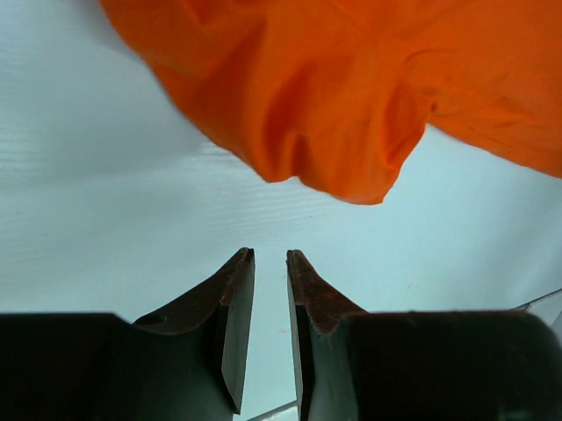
(1) Tell me the distance from the viewpoint to pixel 228,341. I need it in mm.
Solution: Looks like 77 millimeters.
(2) Tell me the distance from the viewpoint to pixel 476,282. I need it in mm.
Solution: Estimated at 451 millimeters.
(3) How far from the camera would you say pixel 323,310 is? I need it in mm.
Solution: 80 millimeters from the camera.
(4) When you look at this picture and think about how far things are from the camera, which would you say is nearer, pixel 84,302 or pixel 404,240?
Solution: Looks like pixel 84,302.
(5) Along the viewing direction, how far away is pixel 360,54? I need it in mm.
Solution: 178 millimeters.
(6) If I'm looking through this camera, how far away is pixel 176,272? I need it in mm.
Solution: It's 212 millimeters away.
(7) If you stretched a string from pixel 228,341 straight to pixel 360,54, how long would it be? I need it in mm.
Solution: approx 159 millimeters
(8) Report the point-to-point distance between pixel 176,272 and pixel 476,282. I need it in mm.
Solution: Somewhere around 404 millimeters.
